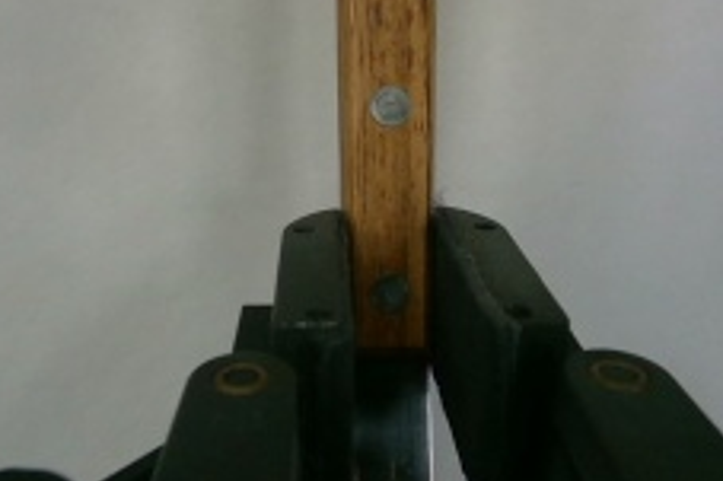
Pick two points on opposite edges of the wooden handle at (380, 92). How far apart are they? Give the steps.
Physical span ≈ 1.1 cm
Edge pixels: (341, 92), (430, 94)
Apparent span = √((430 - 341)² + (94 - 92)²) = 89 px
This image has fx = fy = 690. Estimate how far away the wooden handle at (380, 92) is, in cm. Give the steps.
Distance = focal length · physical span / apparent span = 690 · 1.1 / 89 = 8.5 cm
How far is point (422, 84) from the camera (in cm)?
8.8
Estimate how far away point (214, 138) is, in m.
0.14
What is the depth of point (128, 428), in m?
0.13
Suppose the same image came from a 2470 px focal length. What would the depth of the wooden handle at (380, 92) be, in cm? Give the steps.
Distance = focal length · physical span / apparent span = 2470 · 1.1 / 89 = 30.5 cm
